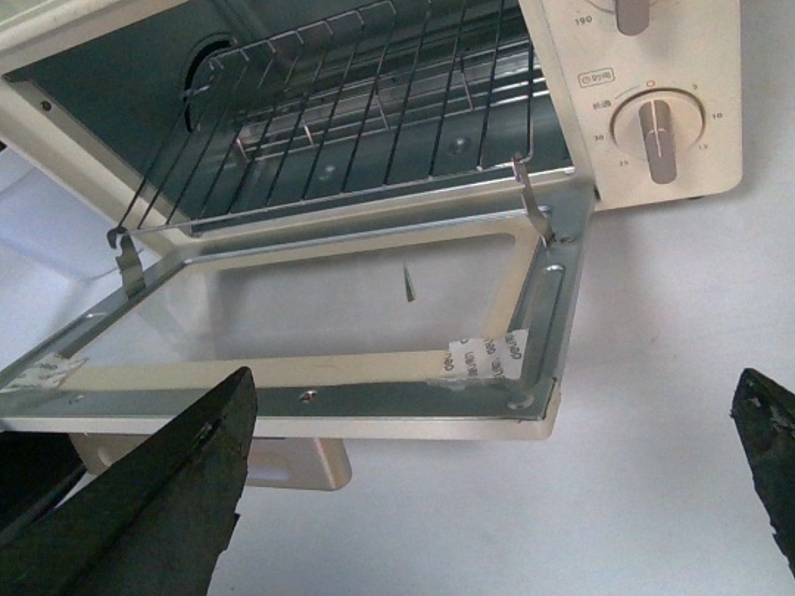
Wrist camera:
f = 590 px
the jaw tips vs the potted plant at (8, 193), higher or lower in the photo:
Lower.
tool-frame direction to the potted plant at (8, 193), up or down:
Down.
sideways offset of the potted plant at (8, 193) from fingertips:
Left by 30 cm.
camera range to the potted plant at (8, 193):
40 cm.
